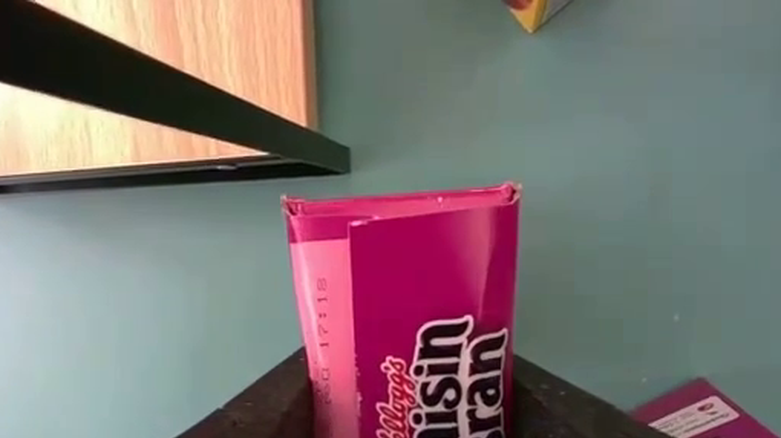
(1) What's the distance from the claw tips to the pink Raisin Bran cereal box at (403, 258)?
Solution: 0.042m
